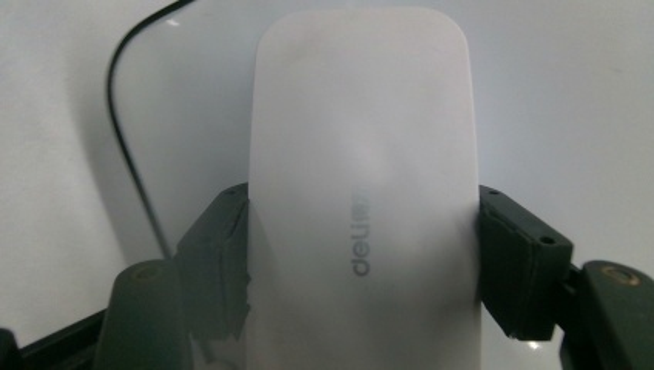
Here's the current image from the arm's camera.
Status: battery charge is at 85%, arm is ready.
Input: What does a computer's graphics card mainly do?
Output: It processes and produces the images shown on the screen.
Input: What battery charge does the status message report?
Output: 85%
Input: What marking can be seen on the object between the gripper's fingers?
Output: It has a grey "deli" brand logo printed sideways on it.
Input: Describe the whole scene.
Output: A white object with rounded corners sits between two dark gripper fingers, in front of a pale, slightly shiny surface. A thin black cable curves along the left side. The image is a little hazy and soft.
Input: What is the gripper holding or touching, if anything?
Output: The gripper's two dark fingers are on either side of a white, rounded rectangular object and appear to be holding it.
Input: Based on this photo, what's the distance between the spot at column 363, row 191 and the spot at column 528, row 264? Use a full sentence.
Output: A string stretched from the spot at column 363, row 191 to the spot at column 528, row 264 would measure 3.9 centimetres.
